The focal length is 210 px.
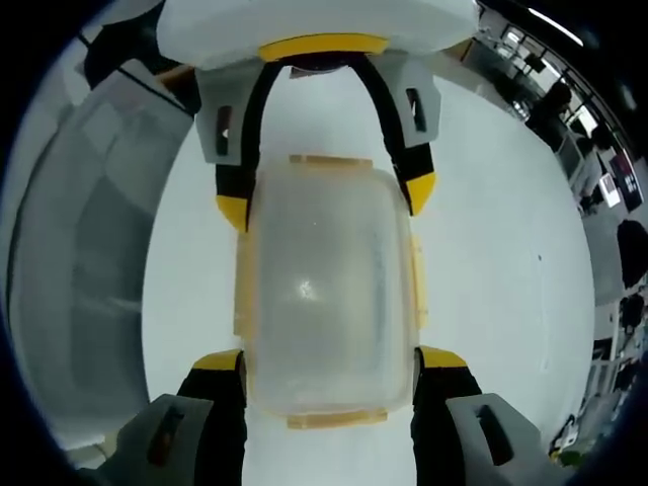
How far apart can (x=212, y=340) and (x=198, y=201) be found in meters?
0.144

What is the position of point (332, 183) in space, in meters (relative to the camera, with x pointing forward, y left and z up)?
(0.170, -0.004, 0.054)

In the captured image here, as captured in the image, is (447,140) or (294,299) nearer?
(294,299)

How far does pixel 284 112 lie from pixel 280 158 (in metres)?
0.091

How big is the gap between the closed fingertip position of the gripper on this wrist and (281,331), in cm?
4.4

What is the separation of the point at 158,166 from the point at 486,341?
47.9 cm

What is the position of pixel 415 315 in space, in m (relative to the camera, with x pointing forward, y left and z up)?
(0.147, -0.067, -0.050)

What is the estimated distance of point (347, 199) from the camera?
17.0 cm

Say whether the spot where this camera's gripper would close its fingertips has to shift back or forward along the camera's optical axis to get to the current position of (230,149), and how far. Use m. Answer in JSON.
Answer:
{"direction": "back", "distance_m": 0.031}

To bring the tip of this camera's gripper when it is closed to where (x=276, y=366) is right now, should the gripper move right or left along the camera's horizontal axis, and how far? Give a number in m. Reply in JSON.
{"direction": "left", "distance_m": 0.046}

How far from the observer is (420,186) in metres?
0.118

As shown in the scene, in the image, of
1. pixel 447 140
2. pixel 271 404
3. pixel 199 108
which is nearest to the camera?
pixel 199 108

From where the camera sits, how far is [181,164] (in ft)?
0.691

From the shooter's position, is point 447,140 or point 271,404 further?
point 447,140

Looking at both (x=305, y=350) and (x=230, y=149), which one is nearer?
(x=230, y=149)

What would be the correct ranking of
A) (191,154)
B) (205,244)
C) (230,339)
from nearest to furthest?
(230,339), (205,244), (191,154)

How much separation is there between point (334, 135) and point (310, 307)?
211 millimetres

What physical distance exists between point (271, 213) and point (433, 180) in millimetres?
116

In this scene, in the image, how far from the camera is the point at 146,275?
0.167 metres

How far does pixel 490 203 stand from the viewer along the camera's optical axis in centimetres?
25.2

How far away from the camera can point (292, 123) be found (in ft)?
0.806

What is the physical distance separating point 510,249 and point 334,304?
0.285 metres

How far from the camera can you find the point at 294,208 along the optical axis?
163 mm

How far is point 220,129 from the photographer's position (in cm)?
8.8

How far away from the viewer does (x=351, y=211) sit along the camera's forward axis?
0.554ft

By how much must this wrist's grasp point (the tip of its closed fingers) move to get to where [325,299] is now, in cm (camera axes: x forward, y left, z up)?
(2.4, 1.3, 1.9)

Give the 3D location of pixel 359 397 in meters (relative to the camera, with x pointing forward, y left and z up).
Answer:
(0.127, -0.024, -0.108)
